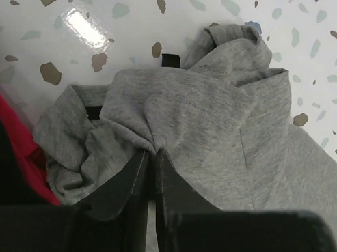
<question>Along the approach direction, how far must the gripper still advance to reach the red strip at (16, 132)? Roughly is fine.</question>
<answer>3 centimetres.</answer>
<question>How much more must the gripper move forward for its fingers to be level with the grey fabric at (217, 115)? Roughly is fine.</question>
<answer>4 centimetres.</answer>
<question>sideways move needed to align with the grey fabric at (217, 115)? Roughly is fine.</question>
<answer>Right by 4 centimetres.</answer>
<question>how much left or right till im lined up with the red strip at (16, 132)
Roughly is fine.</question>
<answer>Left by 10 centimetres.</answer>
